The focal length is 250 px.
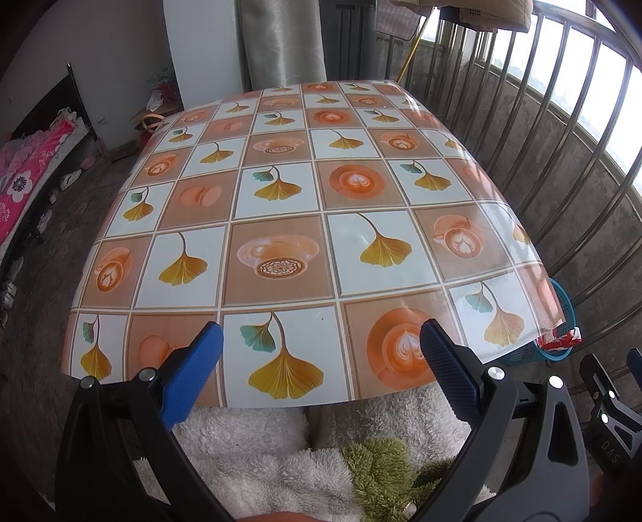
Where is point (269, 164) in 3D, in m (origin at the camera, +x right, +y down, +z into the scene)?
(-0.069, -0.121, 0.304)

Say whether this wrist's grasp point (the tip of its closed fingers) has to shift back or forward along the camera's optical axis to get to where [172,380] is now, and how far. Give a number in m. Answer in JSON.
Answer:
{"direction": "back", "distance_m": 0.069}

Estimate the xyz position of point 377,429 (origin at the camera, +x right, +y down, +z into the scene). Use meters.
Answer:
(0.056, 0.174, 0.199)

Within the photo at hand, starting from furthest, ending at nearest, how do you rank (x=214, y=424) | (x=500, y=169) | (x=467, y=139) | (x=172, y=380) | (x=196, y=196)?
1. (x=467, y=139)
2. (x=500, y=169)
3. (x=196, y=196)
4. (x=214, y=424)
5. (x=172, y=380)

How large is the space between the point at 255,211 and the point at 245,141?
168mm

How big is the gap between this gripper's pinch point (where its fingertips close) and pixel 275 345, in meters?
0.063

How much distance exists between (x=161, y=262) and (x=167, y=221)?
6.1 centimetres

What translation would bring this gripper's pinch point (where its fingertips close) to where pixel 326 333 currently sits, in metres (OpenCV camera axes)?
(0.004, 0.023, 0.050)

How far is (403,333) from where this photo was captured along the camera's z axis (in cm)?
17.9

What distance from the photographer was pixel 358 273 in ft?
0.693

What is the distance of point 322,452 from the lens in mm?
188

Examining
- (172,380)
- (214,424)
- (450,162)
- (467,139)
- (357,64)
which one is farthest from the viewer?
(467,139)

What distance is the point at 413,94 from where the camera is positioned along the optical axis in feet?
4.441

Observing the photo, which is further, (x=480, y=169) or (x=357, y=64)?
(x=357, y=64)

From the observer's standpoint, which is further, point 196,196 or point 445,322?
point 196,196

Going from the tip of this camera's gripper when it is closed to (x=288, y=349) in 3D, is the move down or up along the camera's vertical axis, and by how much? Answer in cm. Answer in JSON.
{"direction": "down", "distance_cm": 3.4}

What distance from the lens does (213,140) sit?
35.3cm

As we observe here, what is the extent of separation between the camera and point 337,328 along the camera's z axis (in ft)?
0.599

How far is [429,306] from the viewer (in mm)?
193

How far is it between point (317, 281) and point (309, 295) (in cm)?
1.5

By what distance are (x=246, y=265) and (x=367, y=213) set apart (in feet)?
0.438

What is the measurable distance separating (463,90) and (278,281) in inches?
59.80

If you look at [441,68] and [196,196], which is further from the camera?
[441,68]

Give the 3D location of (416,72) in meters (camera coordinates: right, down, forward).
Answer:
(0.635, -1.235, 1.217)

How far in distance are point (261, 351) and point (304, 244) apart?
10.4cm

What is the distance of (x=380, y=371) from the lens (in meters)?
0.163

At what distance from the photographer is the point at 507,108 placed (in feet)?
2.357
